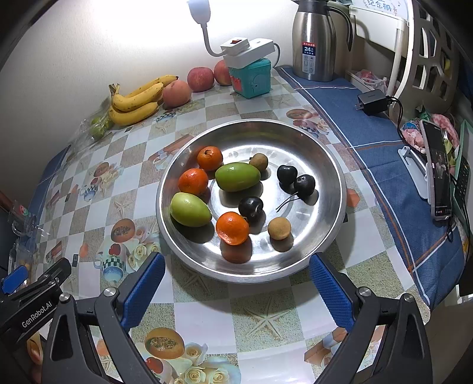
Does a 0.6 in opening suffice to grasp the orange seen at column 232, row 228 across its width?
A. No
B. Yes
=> A
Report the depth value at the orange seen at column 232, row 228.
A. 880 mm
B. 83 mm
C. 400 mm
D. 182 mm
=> D
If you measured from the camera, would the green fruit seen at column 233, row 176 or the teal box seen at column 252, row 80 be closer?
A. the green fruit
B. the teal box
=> A
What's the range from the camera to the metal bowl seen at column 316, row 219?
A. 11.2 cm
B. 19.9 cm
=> B
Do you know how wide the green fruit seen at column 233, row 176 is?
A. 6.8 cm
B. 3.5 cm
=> B
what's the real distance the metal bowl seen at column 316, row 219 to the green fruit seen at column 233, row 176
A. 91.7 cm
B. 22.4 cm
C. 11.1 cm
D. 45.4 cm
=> C
